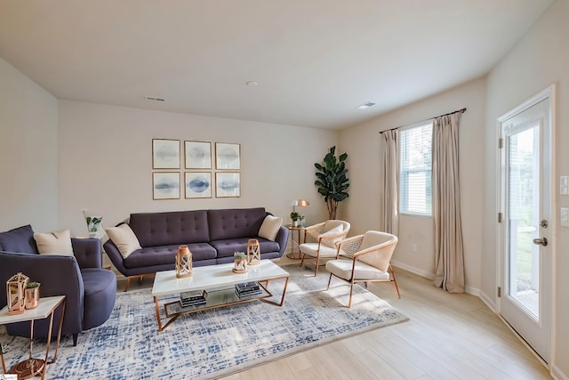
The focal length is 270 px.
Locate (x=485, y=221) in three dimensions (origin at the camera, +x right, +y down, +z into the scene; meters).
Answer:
(2.37, 0.37, 3.17)

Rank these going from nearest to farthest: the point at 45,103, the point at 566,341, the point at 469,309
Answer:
the point at 566,341
the point at 469,309
the point at 45,103

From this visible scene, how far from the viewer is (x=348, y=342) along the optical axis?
231cm

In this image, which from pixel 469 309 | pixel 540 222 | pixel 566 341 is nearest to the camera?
pixel 566 341

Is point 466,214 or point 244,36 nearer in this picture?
point 244,36

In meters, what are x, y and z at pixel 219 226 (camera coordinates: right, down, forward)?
(-1.12, 0.62, 4.59)

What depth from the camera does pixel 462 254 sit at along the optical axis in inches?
135

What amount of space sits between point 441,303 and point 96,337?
11.6ft

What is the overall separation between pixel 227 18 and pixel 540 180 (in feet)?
9.07

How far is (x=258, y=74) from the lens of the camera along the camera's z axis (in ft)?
10.0

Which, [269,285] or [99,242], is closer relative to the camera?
[99,242]

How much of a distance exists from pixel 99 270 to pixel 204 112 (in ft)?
9.39

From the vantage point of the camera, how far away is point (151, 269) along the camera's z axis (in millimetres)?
3555

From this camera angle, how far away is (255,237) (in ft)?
15.4

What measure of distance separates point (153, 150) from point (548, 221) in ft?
15.9

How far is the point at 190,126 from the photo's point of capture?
470cm

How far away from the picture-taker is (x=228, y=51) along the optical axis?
2539mm

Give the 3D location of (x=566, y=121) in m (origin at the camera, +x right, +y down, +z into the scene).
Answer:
(1.91, -0.46, 1.82)

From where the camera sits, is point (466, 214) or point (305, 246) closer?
point (466, 214)

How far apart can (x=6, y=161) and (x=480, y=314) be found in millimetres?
5096

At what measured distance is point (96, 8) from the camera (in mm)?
1926

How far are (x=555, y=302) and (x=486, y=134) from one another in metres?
1.95

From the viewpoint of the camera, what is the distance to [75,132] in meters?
3.95
